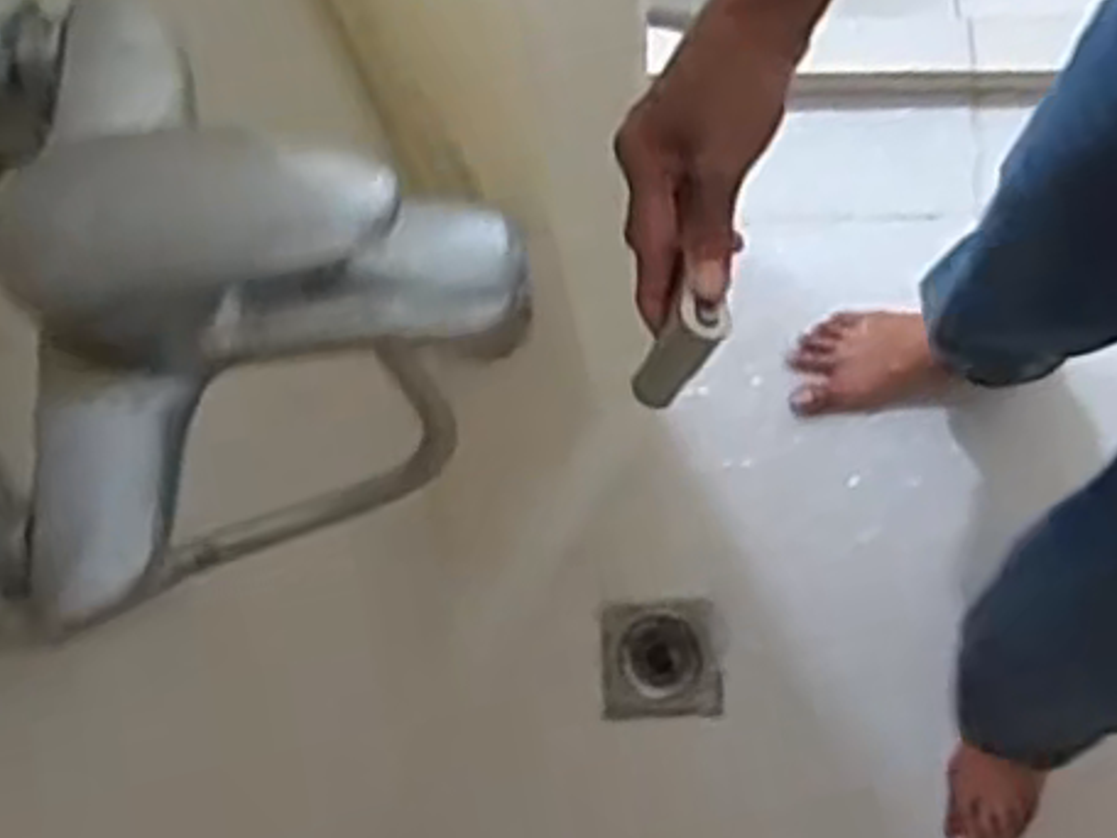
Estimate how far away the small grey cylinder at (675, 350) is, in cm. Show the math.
Endpoints: (725, 297), (657, 409)
Physical size ≈ 5.4 cm
Apparent size = sqrt((725 - 657)^2 + (409 - 297)^2) = 131 px
Focal length ≈ 1440 px
Depth = focal length * physical size / apparent size = 1440 * 5.4 / 131 = 59.4 cm
